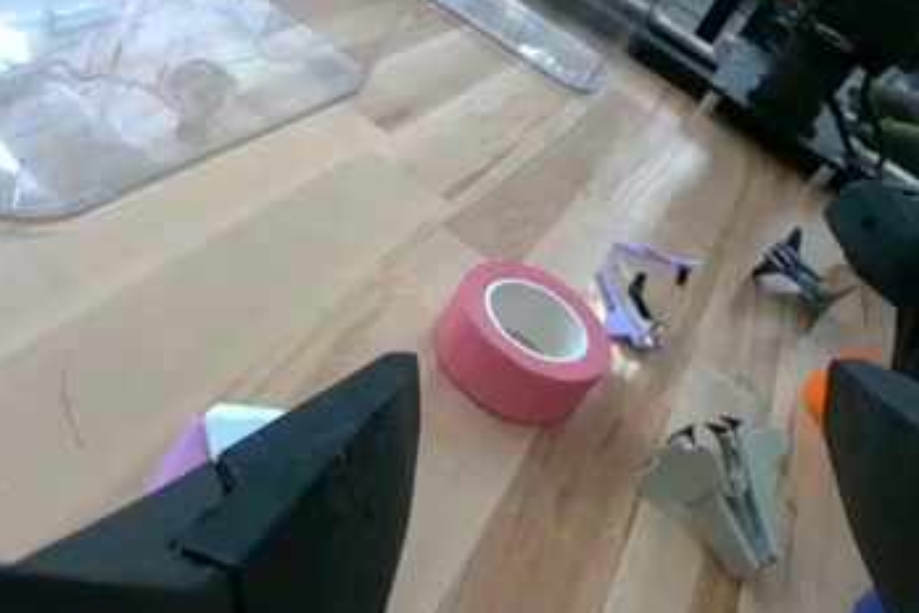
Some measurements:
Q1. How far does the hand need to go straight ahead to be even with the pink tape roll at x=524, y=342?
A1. 20.0 centimetres

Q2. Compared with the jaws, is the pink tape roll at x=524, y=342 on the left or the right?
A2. Left

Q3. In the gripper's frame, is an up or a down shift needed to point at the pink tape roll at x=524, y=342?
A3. Down

